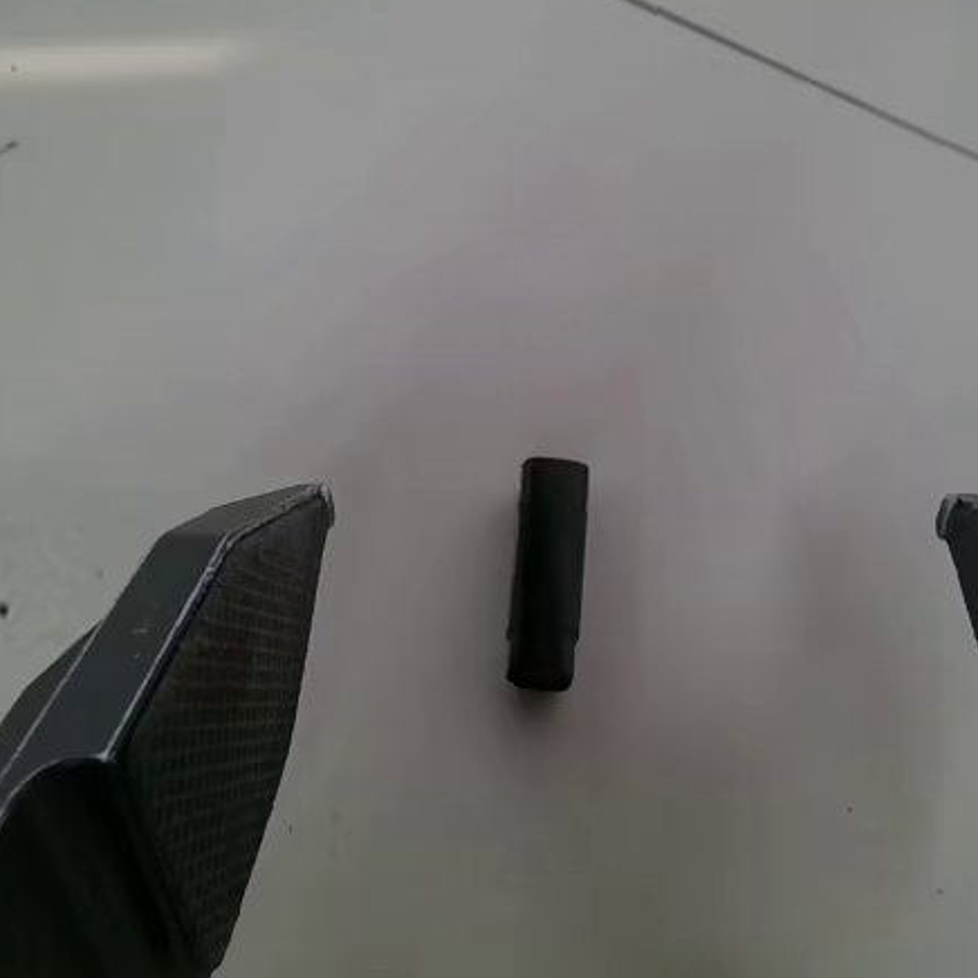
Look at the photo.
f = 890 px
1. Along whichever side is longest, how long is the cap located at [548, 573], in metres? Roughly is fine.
0.03
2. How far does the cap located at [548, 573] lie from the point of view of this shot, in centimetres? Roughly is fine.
12
